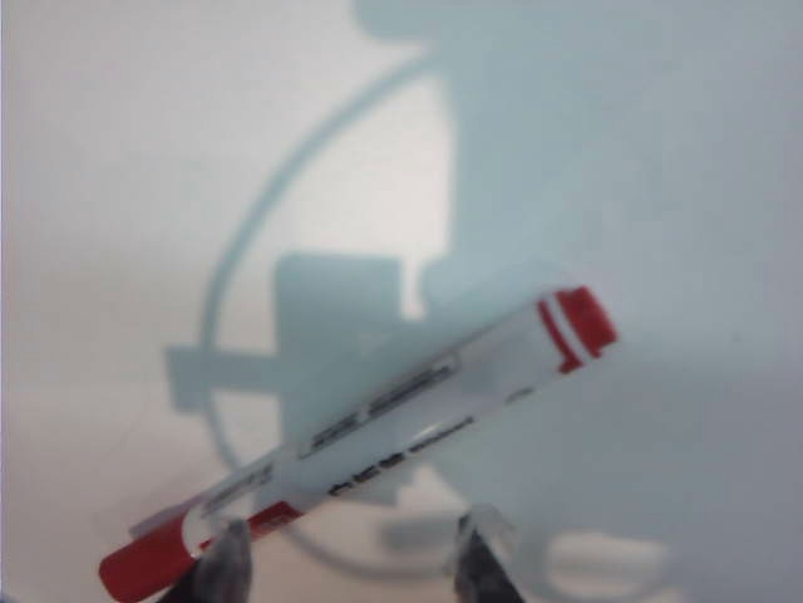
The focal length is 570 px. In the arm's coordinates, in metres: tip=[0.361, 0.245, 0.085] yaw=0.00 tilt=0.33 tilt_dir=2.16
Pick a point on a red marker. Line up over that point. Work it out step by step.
Red marker: at (356, 442)
Spot straight below the gripper: (391, 442)
Gap right in the image ≈ -0.008 m
Gap up in the image ≈ -0.001 m
Image right, in the arm's axes = (cos(yaw), sin(yaw)) = (cos(0.00), sin(0.00)) = (1.000, 0.000)
Image up, in the arm's axes = (-sin(yaw), cos(yaw)) = (0.000, 1.000)
Move = gap right × image right + gap up × image up = -0.008 × (1.000, 0.000) + (-0.001) × (0.000, 1.000) = (-0.008, -0.001) m
Target = tip + move = (0.361, 0.245) + (-0.008, -0.001) = (0.353, 0.244) m
Distance to move = √((-0.008)² + (-0.001)²) = 0.008 m
Lined up to begin with (within 0.02 m)? 0.008 < 0.02, so yes
